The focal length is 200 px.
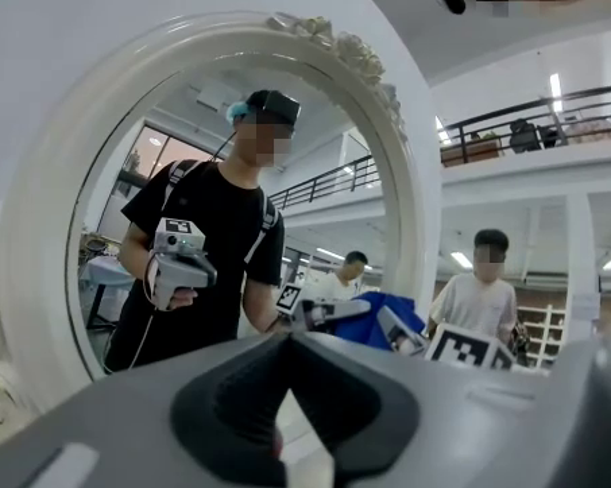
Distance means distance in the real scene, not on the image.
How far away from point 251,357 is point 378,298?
30.0cm

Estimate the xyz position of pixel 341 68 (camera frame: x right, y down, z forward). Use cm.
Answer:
(6.3, -27.0, 25.2)

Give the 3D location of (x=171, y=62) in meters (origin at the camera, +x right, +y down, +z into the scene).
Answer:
(-0.120, -0.169, 0.124)

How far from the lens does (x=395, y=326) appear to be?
257mm

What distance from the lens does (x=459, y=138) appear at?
2381 millimetres

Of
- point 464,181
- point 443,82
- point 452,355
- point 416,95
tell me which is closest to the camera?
point 452,355

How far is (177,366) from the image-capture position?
64 millimetres

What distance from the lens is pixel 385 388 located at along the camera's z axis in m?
0.058

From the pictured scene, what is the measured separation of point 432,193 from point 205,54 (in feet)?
1.986

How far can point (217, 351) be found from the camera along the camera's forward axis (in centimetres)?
8.1

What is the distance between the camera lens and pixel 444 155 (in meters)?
2.541

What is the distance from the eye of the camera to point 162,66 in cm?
11.8

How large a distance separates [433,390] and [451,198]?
279.4 cm

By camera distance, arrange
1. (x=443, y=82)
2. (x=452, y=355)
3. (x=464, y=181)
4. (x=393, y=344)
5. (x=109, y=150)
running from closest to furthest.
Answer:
(x=109, y=150) < (x=452, y=355) < (x=393, y=344) < (x=464, y=181) < (x=443, y=82)

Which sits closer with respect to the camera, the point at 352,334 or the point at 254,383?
the point at 254,383

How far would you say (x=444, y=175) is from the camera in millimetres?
2230

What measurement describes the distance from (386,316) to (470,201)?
253.2 centimetres

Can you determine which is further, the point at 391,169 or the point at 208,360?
the point at 391,169

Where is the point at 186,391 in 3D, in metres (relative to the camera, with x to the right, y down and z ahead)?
(-0.036, 0.047, 0.050)

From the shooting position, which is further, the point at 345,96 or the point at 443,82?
the point at 443,82

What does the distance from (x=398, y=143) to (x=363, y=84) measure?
0.393 feet

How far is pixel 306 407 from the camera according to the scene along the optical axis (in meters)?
0.098

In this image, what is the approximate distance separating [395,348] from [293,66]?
0.422 meters
